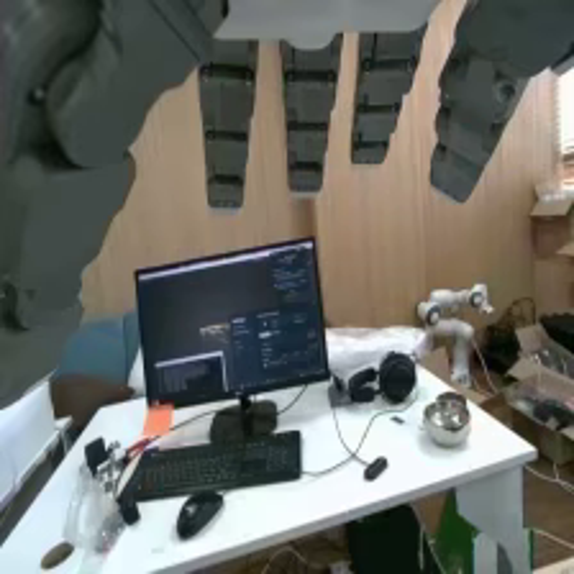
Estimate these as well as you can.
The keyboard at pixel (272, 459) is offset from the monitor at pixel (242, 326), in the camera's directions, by 3.8 inches to the right, 9.2 inches down and 6.3 inches back.
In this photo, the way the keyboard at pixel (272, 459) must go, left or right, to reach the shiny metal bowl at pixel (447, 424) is right.
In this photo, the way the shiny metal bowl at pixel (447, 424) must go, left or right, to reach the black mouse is left.
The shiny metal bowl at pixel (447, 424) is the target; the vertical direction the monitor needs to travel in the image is down.
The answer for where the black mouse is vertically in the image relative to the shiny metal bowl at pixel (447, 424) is down.
